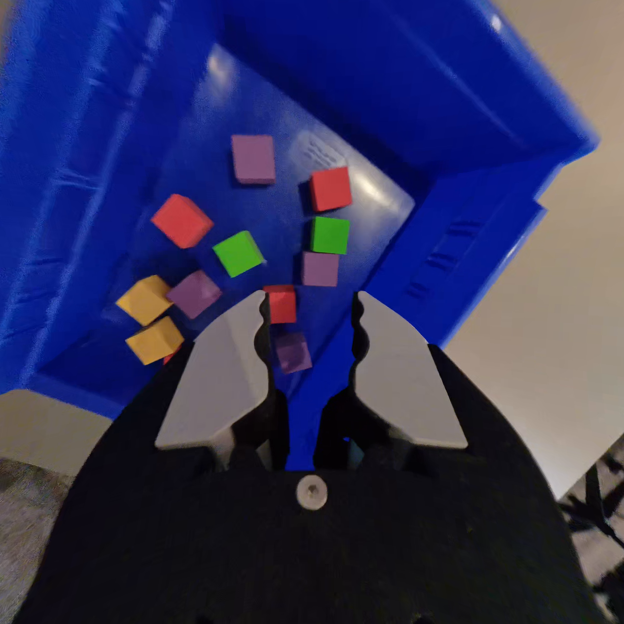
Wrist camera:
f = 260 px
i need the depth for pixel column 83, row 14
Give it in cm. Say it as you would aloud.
Ten centimetres.
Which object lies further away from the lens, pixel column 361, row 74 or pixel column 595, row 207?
Pixel column 595, row 207.
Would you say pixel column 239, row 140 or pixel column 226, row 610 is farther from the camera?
Pixel column 239, row 140.
